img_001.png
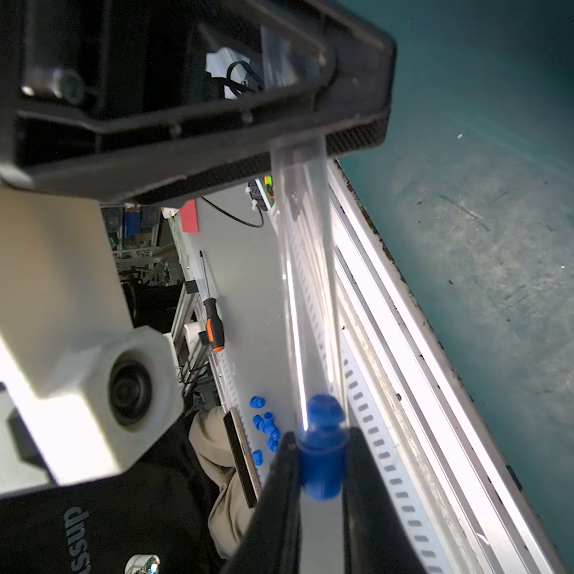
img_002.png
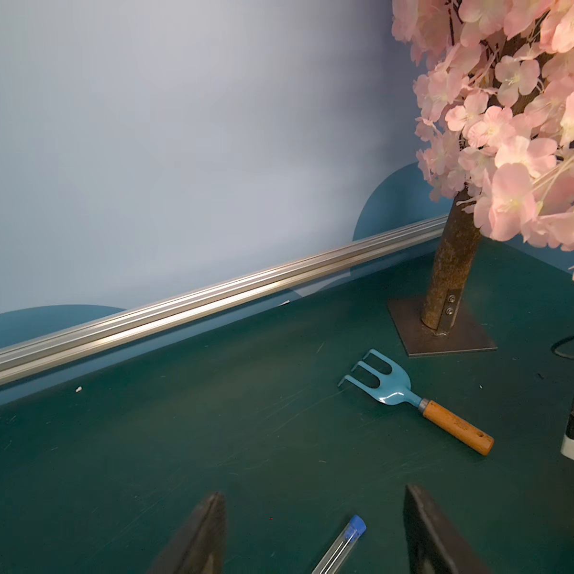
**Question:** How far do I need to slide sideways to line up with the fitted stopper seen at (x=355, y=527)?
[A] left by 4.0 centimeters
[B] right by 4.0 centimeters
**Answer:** B

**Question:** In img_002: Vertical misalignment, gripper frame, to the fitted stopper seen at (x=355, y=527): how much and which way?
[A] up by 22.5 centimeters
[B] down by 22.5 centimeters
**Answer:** B

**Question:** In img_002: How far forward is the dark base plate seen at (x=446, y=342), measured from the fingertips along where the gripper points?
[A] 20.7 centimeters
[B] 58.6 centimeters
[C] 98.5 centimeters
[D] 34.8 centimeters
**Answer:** D

